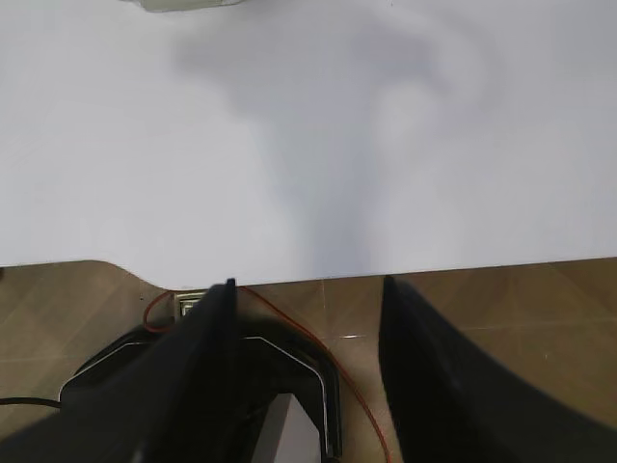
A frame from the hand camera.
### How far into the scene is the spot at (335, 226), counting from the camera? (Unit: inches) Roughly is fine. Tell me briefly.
Approximately 12 in.

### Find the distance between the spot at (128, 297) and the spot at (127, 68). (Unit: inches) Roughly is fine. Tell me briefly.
About 39 in.

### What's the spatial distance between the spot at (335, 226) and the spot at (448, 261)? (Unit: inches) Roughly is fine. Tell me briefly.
The distance is about 3 in.

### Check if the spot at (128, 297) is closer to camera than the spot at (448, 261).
Nope

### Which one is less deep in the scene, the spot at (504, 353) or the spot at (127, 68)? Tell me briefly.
The spot at (127, 68) is nearer the lens.

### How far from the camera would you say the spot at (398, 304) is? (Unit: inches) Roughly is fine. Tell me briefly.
It's 4 in away.

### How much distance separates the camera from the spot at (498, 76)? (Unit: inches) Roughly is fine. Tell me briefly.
The camera is 12 in from the spot at (498, 76).

